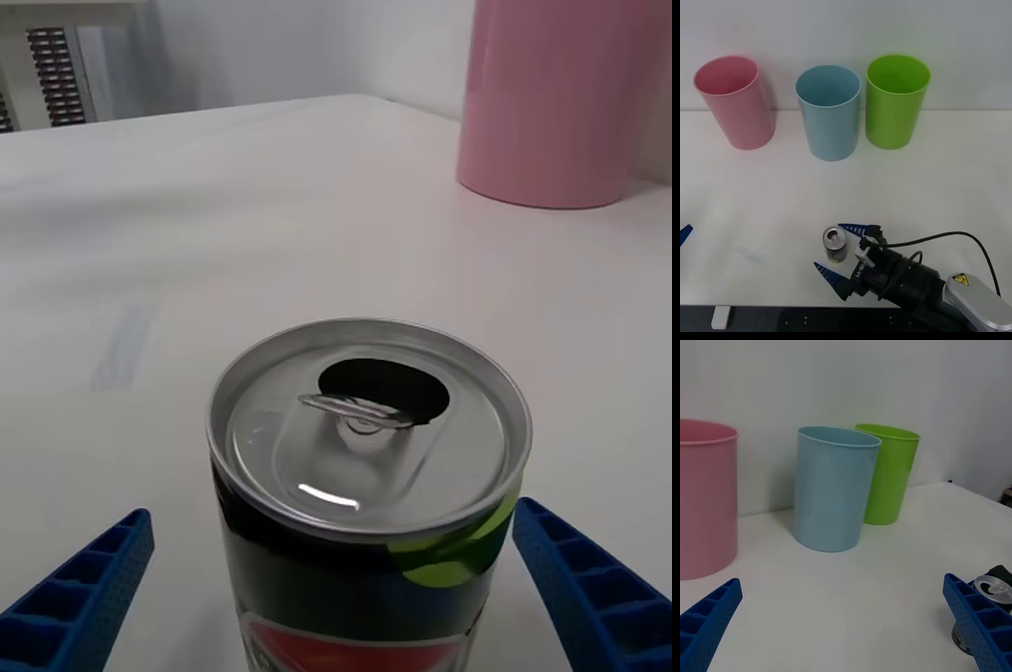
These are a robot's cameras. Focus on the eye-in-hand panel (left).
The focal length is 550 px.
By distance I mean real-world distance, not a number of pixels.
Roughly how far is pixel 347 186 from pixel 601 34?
0.220 meters

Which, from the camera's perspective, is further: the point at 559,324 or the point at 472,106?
the point at 472,106

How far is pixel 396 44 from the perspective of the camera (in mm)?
796

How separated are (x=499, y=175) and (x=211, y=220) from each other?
0.782 feet

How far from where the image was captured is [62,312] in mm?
314

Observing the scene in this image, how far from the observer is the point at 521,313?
318 millimetres

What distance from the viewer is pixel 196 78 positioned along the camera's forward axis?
1.521 meters

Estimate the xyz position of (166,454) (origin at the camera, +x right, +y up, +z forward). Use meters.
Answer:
(-0.069, -0.048, 0.219)

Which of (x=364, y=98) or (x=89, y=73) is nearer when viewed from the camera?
(x=364, y=98)

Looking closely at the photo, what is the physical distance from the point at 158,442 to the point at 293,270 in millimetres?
165

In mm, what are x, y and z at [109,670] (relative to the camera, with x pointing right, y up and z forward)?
(-64, -94, 148)

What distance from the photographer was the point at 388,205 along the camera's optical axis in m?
0.464

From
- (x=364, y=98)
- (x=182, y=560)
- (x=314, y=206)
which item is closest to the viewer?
(x=182, y=560)

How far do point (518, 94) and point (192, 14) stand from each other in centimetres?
127.7

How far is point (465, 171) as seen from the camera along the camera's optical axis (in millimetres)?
500

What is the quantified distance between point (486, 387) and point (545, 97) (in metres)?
0.398

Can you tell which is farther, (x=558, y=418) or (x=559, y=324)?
(x=559, y=324)

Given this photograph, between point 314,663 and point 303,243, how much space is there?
33.0 cm

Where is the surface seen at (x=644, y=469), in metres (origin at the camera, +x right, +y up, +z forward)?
(0.122, -0.053, 0.215)

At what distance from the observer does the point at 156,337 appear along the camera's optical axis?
292mm

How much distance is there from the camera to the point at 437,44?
0.730 meters

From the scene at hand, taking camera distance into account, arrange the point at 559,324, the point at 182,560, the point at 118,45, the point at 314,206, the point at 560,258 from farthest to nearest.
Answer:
the point at 118,45, the point at 314,206, the point at 560,258, the point at 559,324, the point at 182,560

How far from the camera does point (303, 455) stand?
0.270 feet
